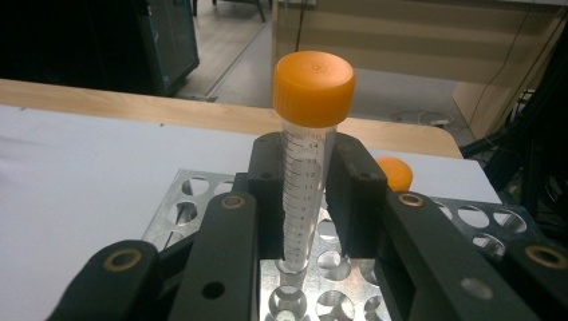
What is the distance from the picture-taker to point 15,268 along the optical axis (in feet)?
0.737

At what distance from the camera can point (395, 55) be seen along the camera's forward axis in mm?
1352

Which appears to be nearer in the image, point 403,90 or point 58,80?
point 58,80

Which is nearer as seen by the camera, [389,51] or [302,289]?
[302,289]

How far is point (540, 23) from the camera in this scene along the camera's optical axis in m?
1.159

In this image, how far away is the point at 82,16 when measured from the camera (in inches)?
44.83

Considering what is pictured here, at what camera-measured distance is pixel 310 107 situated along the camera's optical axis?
0.200ft

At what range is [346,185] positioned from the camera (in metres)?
0.078

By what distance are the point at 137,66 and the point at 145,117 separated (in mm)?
1143

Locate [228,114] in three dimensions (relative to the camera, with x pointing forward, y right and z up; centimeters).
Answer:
(44.7, -8.5, 7.1)

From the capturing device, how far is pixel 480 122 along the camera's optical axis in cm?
151.5

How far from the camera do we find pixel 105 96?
0.469 m

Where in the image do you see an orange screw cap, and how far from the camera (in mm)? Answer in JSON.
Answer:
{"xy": [314, 92], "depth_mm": 59}

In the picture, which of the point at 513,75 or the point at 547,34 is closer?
the point at 547,34

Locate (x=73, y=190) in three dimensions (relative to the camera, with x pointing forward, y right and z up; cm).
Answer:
(28.8, -21.0, -3.0)

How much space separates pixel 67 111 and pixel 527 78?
1.666 m

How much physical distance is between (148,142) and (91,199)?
96 millimetres

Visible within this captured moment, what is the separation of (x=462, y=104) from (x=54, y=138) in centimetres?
205.5

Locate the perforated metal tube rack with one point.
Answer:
(201,201)
